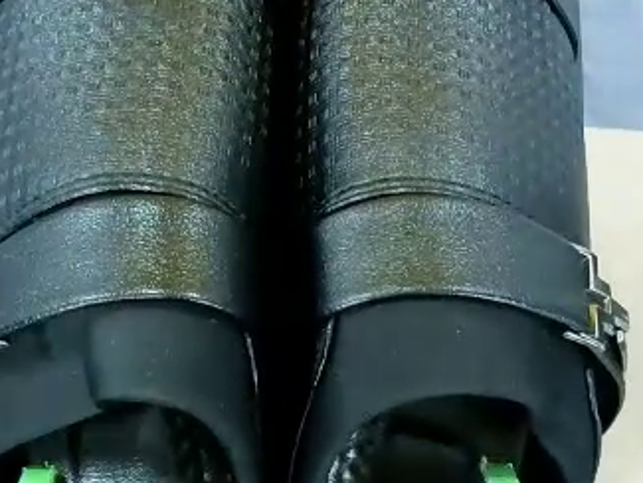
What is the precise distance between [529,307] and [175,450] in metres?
0.058

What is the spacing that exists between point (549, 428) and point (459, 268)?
2.9 centimetres

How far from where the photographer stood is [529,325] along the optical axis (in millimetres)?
107

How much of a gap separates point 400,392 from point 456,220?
0.092 feet

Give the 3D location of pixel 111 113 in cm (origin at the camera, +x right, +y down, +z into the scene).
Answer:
(-3.4, -2.1, 11.2)

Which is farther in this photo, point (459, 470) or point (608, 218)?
point (608, 218)

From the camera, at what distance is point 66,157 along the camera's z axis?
11.0cm

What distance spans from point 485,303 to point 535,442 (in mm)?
25

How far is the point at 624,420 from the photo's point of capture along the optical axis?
1.002 feet

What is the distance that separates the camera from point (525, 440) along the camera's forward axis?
4.34 inches

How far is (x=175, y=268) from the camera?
104mm

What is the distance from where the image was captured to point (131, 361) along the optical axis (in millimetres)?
97

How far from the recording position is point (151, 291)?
0.332ft

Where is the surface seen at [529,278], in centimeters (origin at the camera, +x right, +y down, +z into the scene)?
(3.2, 0.5, 10.9)

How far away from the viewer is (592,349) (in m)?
0.110

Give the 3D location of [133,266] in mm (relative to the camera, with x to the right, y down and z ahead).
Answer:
(-27, 4, 102)

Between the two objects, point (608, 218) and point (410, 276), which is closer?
point (410, 276)

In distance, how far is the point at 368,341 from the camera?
0.345 ft

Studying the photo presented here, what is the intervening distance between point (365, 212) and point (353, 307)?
1.5 cm
